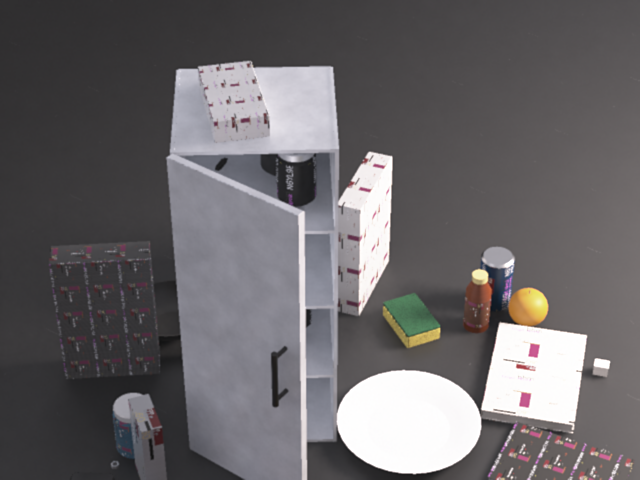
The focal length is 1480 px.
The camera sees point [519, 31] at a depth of 3.86 meters.
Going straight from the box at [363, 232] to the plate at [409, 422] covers 0.38 meters.
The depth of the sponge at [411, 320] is 2.91 meters.
